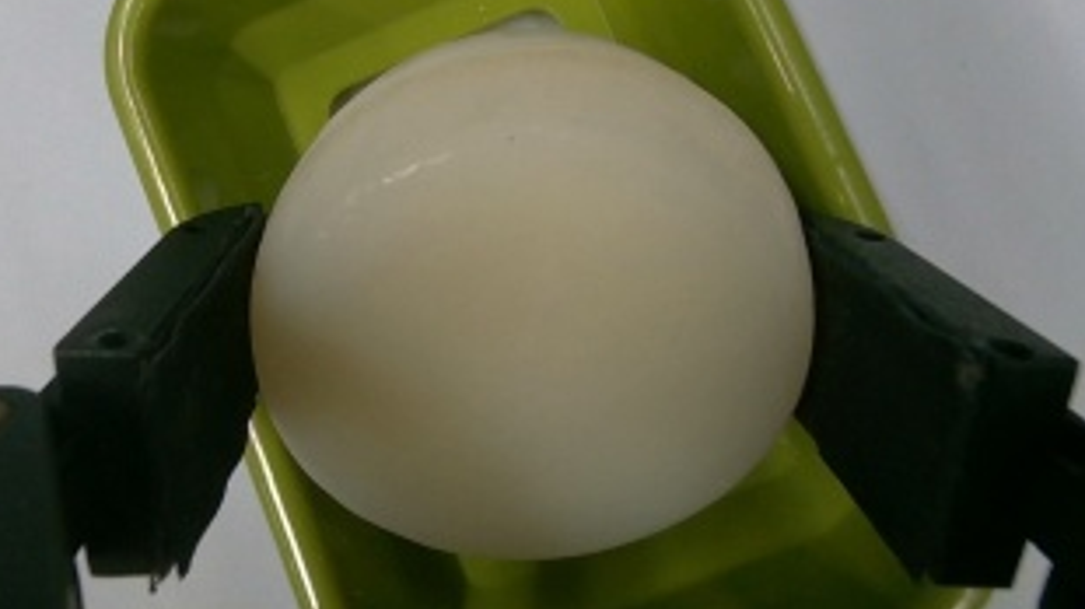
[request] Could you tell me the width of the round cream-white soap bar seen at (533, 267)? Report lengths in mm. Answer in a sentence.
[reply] The true width of the round cream-white soap bar seen at (533, 267) is 58 millimeters.
